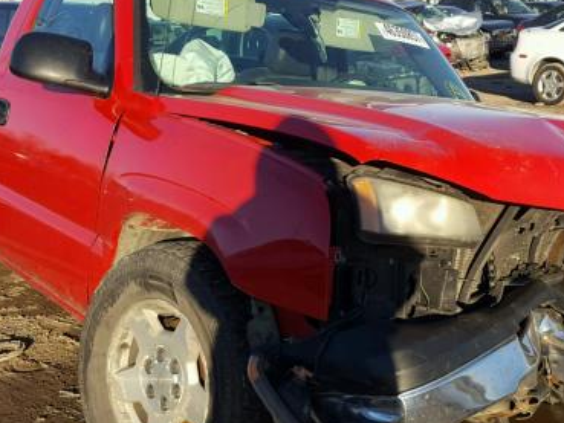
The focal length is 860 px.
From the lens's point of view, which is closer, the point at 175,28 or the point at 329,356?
the point at 329,356

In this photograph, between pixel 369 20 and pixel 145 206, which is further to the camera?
pixel 369 20

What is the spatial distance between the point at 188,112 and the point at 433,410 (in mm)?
1315

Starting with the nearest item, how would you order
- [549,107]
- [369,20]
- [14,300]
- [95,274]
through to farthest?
[95,274], [369,20], [14,300], [549,107]

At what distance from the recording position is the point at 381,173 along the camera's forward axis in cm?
250

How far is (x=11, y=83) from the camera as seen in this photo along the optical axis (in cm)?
404

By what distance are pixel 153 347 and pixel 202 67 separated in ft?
3.91

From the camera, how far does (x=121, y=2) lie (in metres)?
3.52

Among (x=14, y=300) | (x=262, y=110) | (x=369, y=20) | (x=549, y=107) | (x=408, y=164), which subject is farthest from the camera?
(x=549, y=107)

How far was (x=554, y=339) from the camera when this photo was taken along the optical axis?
2672 millimetres

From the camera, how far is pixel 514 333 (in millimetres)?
2511

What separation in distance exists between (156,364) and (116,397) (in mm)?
242

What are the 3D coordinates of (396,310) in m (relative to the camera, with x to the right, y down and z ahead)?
(0.34, 0.30, 2.57)

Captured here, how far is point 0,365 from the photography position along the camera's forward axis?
436 centimetres

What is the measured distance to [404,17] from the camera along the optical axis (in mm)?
4519

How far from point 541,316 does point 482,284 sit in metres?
0.21

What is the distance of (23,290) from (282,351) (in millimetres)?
3460

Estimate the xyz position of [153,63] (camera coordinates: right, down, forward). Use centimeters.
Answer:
(-50, -58, 337)

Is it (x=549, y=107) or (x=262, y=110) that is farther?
(x=549, y=107)

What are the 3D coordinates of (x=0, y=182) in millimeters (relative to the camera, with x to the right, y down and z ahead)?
(-1334, -138, 4101)

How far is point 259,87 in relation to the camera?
3.33 meters

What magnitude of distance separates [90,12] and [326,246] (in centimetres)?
204

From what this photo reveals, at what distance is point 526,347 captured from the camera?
2.55 metres
